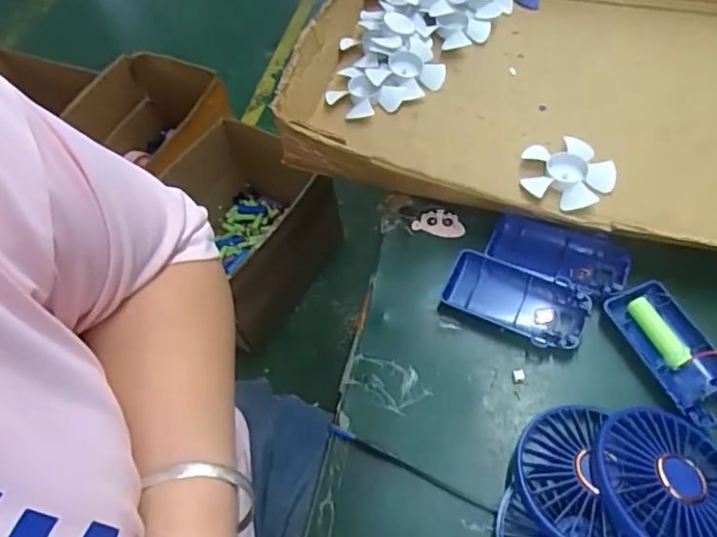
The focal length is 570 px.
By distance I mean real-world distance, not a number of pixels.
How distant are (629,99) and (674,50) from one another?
9.6 cm

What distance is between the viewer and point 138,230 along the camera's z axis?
322mm

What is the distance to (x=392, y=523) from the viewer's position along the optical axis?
328mm

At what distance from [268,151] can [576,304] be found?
0.966 m

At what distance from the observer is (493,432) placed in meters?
0.348

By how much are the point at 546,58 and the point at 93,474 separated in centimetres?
48.8

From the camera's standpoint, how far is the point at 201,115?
1255 millimetres

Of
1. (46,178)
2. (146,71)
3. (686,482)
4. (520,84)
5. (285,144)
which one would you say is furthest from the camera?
(146,71)

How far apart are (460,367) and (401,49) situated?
0.304 meters

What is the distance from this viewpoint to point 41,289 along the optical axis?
25.7 cm

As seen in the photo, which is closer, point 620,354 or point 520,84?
point 620,354

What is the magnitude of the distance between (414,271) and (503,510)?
0.547ft

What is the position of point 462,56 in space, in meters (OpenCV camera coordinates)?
(0.098, -0.200, 0.530)

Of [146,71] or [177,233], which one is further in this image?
[146,71]

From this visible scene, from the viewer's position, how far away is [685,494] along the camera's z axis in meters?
0.290

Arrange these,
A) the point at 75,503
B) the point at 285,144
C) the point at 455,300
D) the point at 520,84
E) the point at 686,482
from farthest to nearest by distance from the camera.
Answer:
the point at 520,84 → the point at 285,144 → the point at 455,300 → the point at 686,482 → the point at 75,503

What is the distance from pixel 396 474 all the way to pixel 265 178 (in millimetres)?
1051

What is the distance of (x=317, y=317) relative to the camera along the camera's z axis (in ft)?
4.064

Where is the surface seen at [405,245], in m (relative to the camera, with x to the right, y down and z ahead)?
(0.036, -0.018, 0.431)

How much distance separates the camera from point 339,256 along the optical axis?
1.325 metres

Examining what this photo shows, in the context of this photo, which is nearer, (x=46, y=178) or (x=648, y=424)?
(x=46, y=178)

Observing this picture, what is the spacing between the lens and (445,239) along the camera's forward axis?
43.1cm

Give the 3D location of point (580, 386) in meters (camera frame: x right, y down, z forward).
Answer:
(0.142, 0.075, 0.361)
